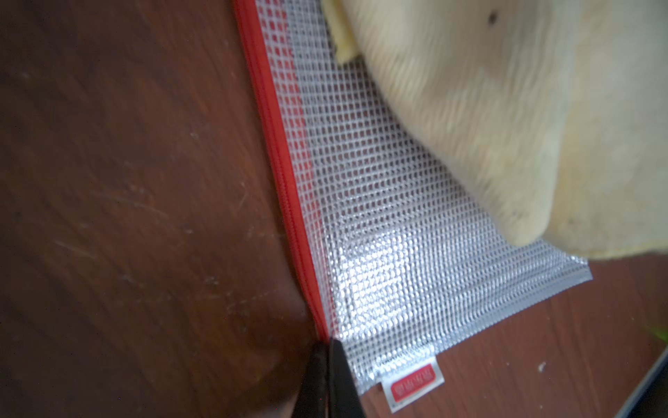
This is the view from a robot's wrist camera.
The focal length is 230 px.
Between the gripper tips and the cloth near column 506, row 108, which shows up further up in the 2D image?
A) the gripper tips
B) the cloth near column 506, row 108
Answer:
B
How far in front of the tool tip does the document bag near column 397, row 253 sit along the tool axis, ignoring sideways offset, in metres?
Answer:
0.019 m.
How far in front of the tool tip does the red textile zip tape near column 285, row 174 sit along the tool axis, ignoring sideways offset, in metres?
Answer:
0.016 m.
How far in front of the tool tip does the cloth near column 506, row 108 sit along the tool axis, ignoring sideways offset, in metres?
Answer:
0.006 m.
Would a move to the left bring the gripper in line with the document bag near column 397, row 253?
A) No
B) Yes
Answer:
A
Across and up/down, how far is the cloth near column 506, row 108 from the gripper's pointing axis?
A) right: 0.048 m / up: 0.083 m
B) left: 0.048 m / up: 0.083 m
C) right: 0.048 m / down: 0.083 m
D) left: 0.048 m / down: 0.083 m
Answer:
A
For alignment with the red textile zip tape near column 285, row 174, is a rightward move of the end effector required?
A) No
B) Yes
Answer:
A
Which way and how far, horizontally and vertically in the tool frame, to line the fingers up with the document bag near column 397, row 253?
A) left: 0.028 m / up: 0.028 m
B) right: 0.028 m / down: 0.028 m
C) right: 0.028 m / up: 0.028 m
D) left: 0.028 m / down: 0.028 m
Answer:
C
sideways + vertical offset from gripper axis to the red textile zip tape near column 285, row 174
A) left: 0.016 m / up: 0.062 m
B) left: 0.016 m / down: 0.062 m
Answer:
A
